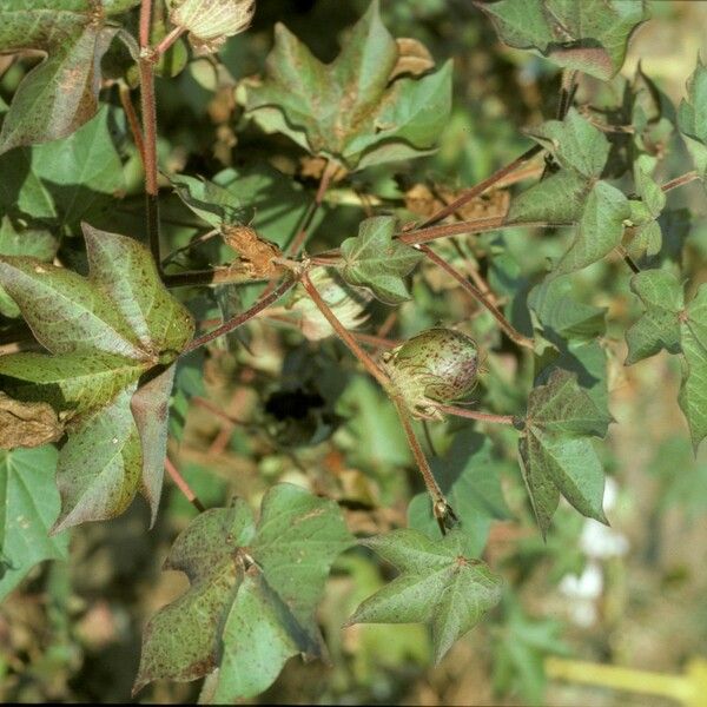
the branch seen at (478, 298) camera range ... 61 cm.
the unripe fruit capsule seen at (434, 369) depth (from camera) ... 57 cm.
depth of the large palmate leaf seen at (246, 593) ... 62 cm.
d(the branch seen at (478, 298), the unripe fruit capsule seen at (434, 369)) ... 5 cm.
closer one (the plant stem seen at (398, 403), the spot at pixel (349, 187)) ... The plant stem seen at (398, 403).
